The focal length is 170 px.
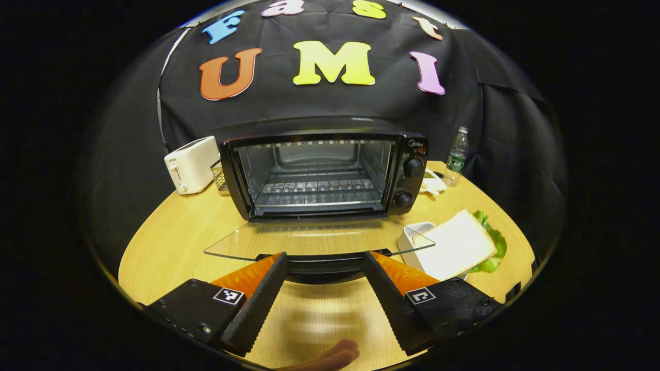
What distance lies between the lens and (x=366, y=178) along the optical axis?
0.38 metres

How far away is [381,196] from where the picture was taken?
0.30 metres

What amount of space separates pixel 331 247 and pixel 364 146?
28.5 cm

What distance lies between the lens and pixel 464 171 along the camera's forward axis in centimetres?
67.6

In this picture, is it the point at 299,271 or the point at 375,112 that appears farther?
the point at 375,112

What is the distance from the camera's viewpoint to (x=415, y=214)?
0.33m

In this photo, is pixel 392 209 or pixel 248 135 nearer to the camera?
pixel 248 135

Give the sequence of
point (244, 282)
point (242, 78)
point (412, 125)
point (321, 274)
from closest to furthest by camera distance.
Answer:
point (244, 282) → point (321, 274) → point (242, 78) → point (412, 125)

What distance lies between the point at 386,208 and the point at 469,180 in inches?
31.41

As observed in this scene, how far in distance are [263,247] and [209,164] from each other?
409 millimetres

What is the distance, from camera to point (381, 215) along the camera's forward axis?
30.7cm

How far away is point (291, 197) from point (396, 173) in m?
0.22

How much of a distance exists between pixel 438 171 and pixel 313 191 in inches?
18.73

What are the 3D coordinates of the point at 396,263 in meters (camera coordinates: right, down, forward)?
(0.056, 0.069, 0.114)

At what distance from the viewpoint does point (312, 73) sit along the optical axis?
1.638 feet

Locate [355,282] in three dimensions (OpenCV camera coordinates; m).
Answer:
(0.040, 0.160, 0.209)

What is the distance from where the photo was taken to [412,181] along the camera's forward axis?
10.26 inches

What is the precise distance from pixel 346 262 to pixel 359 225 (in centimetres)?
17.7

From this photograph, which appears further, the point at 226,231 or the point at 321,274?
the point at 226,231

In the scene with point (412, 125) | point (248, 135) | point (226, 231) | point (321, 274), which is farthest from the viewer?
point (412, 125)

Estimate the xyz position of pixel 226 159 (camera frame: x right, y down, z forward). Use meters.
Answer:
(-0.158, -0.051, 0.216)

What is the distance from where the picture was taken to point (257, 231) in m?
0.30

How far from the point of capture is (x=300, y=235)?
0.29 m
